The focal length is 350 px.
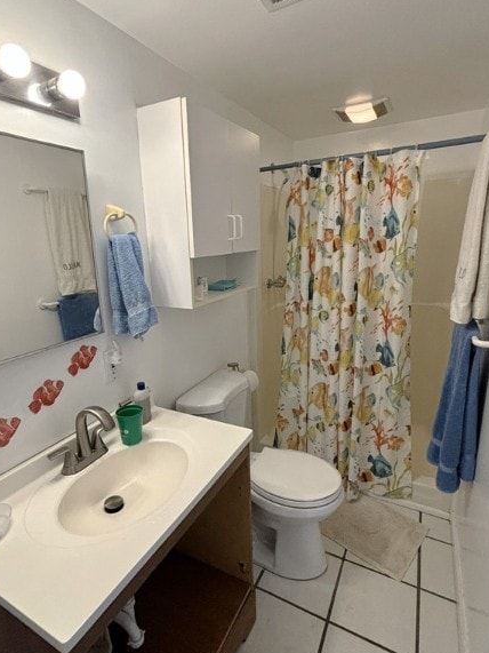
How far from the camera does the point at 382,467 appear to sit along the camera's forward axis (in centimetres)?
212

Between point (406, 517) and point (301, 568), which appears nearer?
point (301, 568)

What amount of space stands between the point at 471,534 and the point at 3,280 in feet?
6.12

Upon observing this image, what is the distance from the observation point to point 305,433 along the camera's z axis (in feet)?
7.46

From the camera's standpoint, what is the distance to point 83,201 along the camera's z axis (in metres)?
1.10

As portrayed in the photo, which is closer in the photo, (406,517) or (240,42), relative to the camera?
(240,42)

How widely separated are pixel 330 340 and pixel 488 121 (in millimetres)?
1326

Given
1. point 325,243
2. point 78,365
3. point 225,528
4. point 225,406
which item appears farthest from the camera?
point 325,243

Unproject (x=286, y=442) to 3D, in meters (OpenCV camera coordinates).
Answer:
(0.27, 0.77, 2.38)

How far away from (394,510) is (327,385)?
2.58 feet

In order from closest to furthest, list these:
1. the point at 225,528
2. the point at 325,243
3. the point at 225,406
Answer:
1. the point at 225,528
2. the point at 225,406
3. the point at 325,243

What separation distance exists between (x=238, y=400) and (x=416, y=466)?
131 cm

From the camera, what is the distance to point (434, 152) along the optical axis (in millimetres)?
2189

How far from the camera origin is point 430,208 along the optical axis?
7.37 ft

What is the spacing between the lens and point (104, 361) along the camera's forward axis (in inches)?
48.7

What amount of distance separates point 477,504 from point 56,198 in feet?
5.92

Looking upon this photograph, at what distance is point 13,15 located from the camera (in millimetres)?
886

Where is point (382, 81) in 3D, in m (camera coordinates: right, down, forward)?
(0.63, -1.13, 1.65)

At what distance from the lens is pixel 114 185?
1215 millimetres

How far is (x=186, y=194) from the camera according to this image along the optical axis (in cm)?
125

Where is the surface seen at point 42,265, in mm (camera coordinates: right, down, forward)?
(-593, -177, 1002)

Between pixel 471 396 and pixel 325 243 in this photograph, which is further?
pixel 325 243

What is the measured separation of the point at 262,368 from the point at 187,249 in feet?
4.40
